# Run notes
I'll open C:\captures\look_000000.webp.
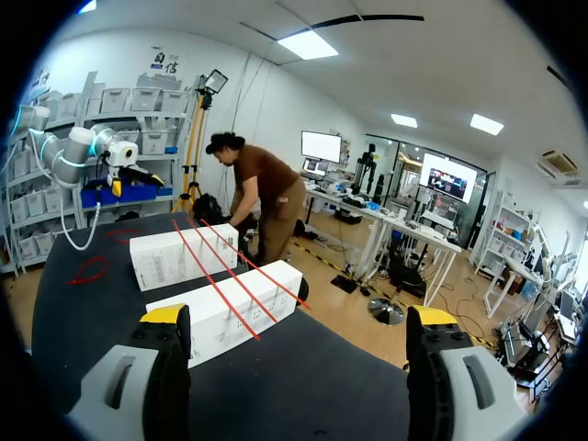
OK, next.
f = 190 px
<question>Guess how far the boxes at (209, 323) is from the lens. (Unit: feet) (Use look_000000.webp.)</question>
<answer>0.7 ft</answer>
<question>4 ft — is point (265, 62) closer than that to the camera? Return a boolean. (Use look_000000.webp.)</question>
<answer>false</answer>
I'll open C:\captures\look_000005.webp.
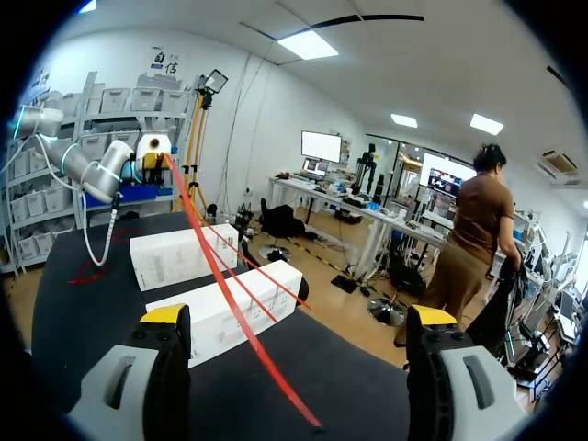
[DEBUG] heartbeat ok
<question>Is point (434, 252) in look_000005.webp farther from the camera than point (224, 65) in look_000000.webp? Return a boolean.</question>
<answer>true</answer>
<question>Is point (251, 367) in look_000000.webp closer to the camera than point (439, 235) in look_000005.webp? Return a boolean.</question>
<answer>true</answer>
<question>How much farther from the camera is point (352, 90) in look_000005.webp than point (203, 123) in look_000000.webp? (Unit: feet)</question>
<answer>3.5 ft</answer>
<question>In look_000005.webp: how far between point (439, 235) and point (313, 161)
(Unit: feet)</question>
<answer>6.1 ft</answer>
